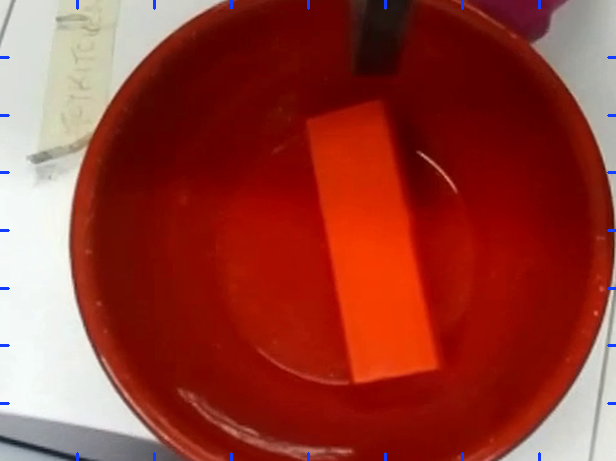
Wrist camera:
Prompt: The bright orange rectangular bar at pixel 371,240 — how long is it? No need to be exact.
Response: close to 9 centimetres

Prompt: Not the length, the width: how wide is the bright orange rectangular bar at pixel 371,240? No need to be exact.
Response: 3 centimetres or so.

